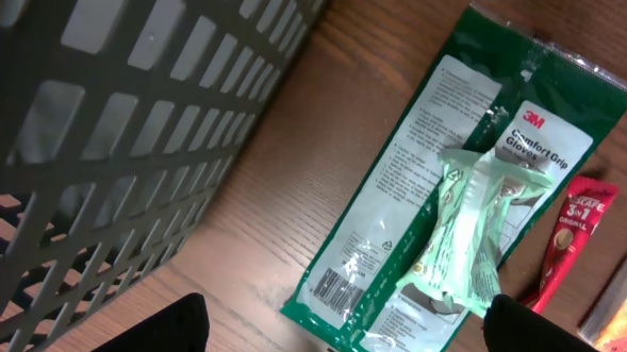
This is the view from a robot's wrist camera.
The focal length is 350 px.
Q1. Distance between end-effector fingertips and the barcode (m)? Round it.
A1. 0.21 metres

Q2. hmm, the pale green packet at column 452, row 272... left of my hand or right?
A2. right

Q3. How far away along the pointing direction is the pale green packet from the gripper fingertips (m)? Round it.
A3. 0.12 metres

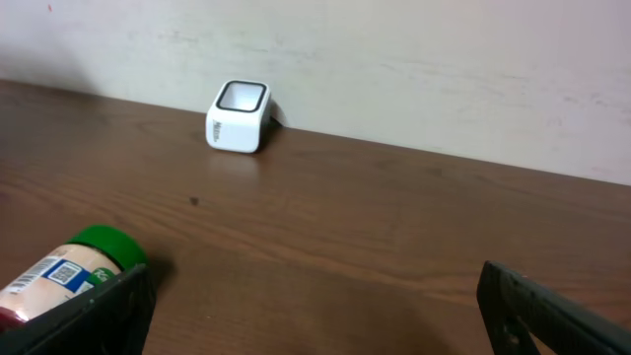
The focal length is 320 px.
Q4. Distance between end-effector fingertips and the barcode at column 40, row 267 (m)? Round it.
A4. 0.22 metres

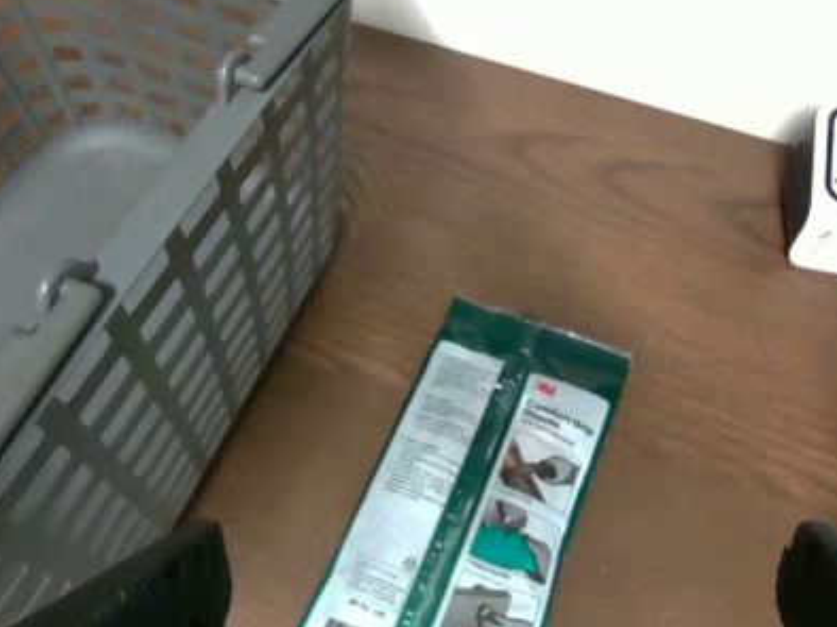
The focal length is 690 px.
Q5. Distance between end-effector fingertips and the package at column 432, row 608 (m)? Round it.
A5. 0.34 metres

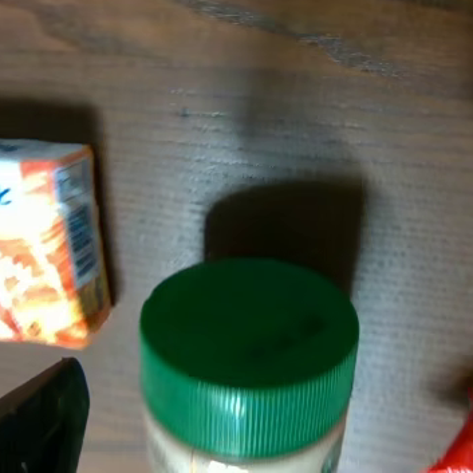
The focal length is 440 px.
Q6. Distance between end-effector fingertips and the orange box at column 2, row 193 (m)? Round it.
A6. 0.10 metres

